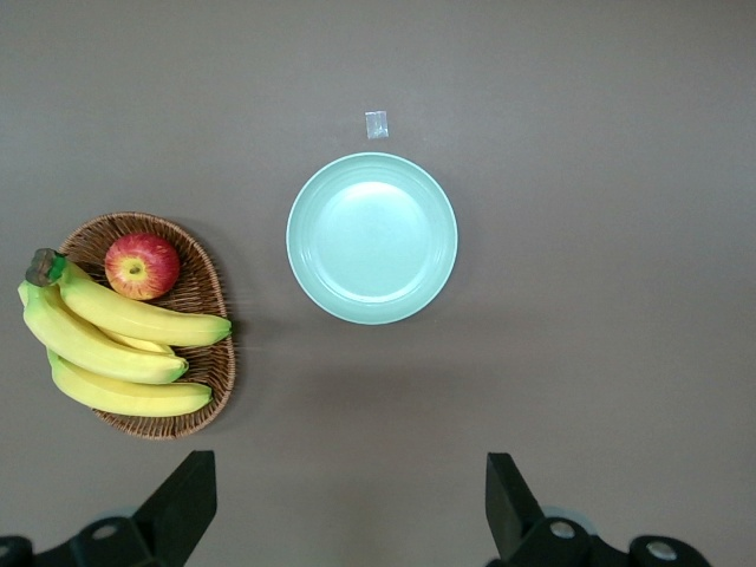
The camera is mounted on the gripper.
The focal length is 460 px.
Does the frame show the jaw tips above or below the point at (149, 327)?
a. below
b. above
a
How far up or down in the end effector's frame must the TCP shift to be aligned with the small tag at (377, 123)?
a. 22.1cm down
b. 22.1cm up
b
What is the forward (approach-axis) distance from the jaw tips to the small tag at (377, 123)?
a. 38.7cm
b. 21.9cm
a
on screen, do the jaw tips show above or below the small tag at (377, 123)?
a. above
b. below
b
